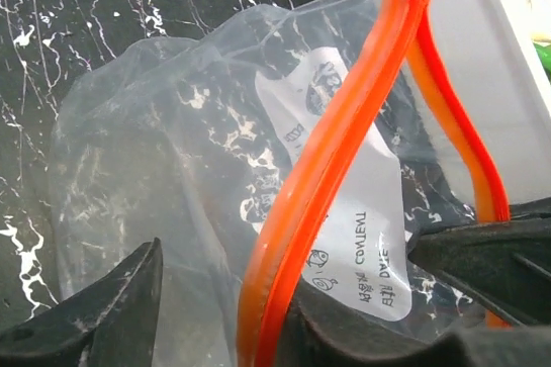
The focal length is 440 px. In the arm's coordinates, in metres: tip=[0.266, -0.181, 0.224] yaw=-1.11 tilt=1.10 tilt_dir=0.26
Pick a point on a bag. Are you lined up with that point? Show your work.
Bag: pixel (189, 125)
Going straight down, the gripper lands at: (206, 253)
Error right in the image ≈ 0.061 m, after correcting for the viewing angle (in raw pixels, the point is left of the landing spot)
Error up in the image ≈ 0.124 m
Image right, in the arm's axes = (cos(yaw), sin(yaw)) = (cos(-1.11), sin(-1.11)) = (0.445, -0.896)
Image up, in the arm's axes = (-sin(yaw), cos(yaw)) = (0.896, 0.445)
Move = error right * image right + error up * image up = 0.061 * (0.445, -0.896) + 0.124 * (0.896, 0.445) = (0.138, 0.001) m
New position = tip + move = (0.266, -0.181) + (0.138, 0.001) = (0.404, -0.180) m
Distance to move = sqrt(0.138^2 + 0.001^2) = 0.138 m
Lined up (within 0.02 m)? 0.138 >= 0.02, so no
